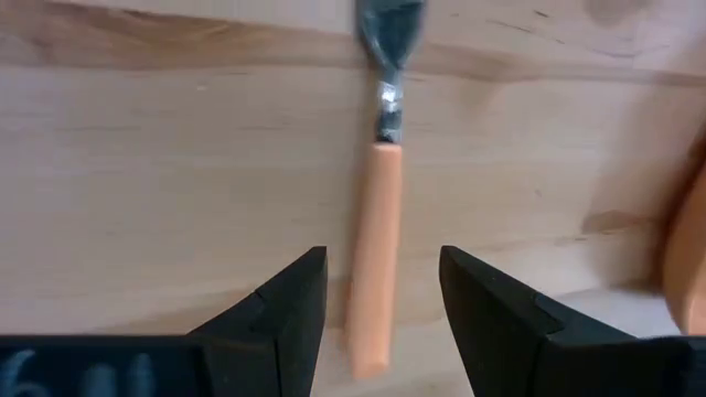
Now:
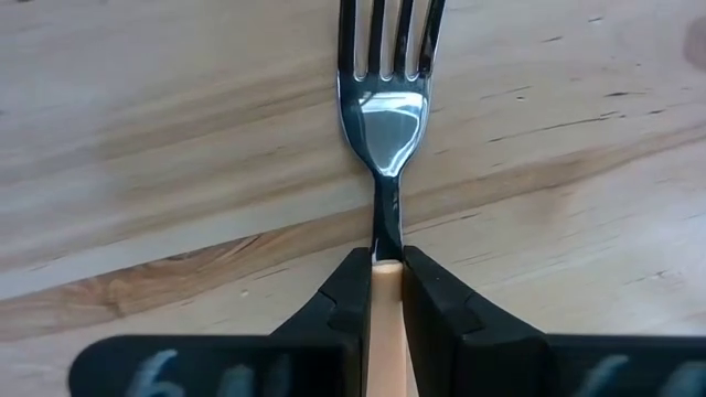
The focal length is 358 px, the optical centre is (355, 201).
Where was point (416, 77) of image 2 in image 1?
out of view
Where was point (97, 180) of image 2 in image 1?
out of view
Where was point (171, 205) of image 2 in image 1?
out of view
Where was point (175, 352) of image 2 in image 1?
on the gripper
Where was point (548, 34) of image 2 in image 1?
out of view
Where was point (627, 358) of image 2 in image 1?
on the gripper
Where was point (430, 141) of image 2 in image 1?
out of view
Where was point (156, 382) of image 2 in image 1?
on the gripper
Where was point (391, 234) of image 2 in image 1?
moved
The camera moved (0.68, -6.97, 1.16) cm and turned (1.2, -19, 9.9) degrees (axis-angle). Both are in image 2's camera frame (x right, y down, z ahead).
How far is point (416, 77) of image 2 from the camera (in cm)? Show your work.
Same point in image 1: out of view, so can't triangulate
Depth by eye ≈ 8.0 cm
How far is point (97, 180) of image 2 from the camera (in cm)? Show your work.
Same point in image 1: out of view, so can't triangulate
Depth by eye ≈ 8.2 cm
